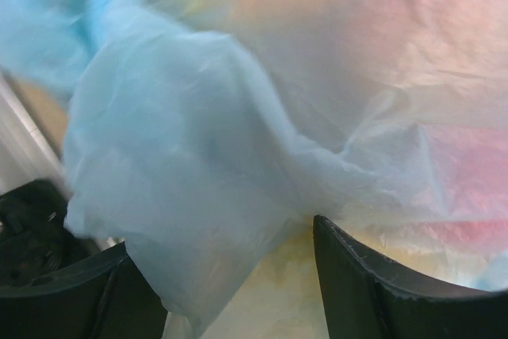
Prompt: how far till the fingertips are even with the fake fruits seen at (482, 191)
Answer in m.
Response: 0.011

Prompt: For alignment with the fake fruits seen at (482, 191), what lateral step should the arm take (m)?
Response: right: 0.117

